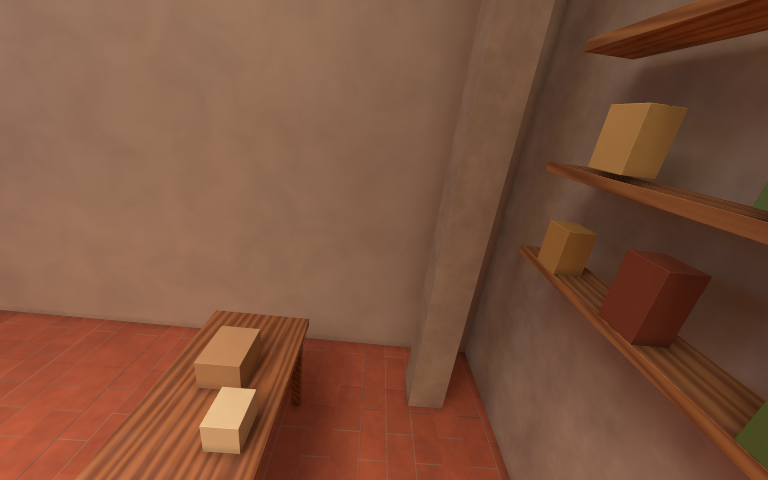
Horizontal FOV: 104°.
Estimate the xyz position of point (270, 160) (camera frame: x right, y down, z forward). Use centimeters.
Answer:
(-69.2, -48.5, 184.8)

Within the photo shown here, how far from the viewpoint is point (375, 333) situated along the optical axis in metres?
2.355

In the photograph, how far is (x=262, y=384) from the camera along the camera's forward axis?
1246 millimetres

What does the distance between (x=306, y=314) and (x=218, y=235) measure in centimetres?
82.9

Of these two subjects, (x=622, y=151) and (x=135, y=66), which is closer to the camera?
(x=622, y=151)

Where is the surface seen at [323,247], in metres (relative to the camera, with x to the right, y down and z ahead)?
(-0.414, 0.051, 2.072)

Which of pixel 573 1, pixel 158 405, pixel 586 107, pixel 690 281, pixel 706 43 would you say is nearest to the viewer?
pixel 690 281

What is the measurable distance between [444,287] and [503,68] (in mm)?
1021

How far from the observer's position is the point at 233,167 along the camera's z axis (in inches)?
73.26

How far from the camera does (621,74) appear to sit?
1.146 m

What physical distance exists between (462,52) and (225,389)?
192.1 centimetres

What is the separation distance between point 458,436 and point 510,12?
2.102 metres

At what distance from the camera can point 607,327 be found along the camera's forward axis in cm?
80.1

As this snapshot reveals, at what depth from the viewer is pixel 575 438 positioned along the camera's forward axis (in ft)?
3.846

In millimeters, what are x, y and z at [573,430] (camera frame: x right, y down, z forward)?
(743, 747, 1187)

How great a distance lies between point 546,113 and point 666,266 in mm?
1228

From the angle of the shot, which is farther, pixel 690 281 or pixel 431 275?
pixel 431 275

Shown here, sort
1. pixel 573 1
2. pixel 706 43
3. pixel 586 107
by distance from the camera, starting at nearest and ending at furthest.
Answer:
pixel 706 43 < pixel 586 107 < pixel 573 1

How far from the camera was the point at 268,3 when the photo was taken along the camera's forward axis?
5.086 feet

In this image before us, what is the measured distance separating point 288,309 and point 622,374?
196.1cm

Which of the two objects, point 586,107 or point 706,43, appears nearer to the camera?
point 706,43

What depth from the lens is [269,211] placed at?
1.970 m

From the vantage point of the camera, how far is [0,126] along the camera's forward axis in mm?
1756
